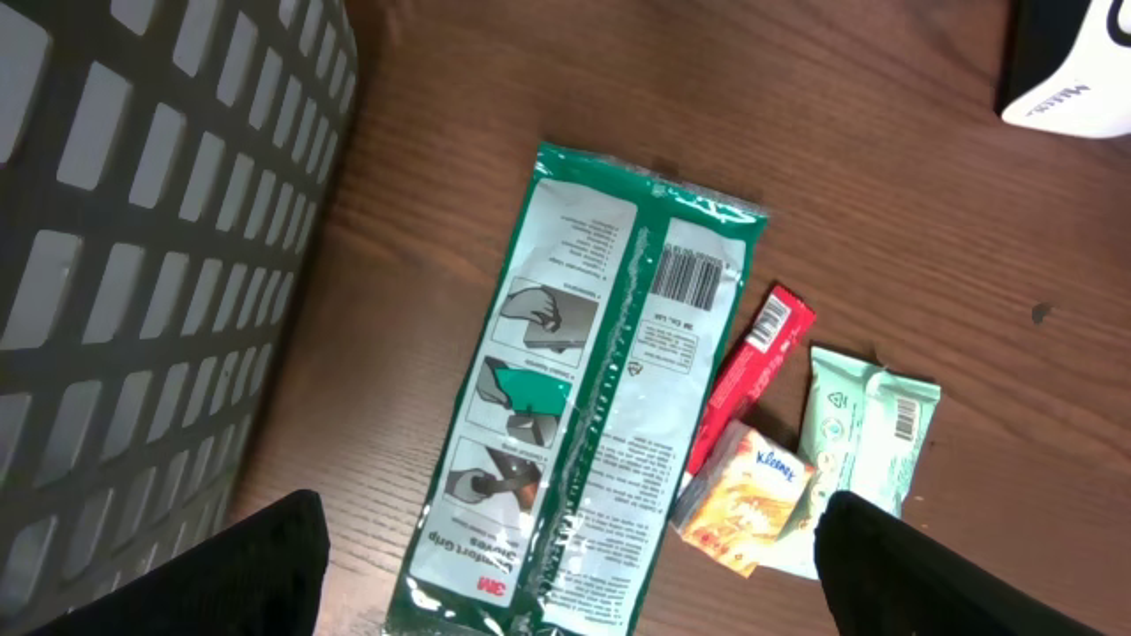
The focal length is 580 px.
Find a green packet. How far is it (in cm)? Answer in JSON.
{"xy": [630, 255], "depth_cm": 32.7}
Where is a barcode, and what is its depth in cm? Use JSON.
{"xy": [690, 274], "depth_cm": 32.8}
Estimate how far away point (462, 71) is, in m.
0.337
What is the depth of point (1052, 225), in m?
0.368
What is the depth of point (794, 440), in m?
0.353
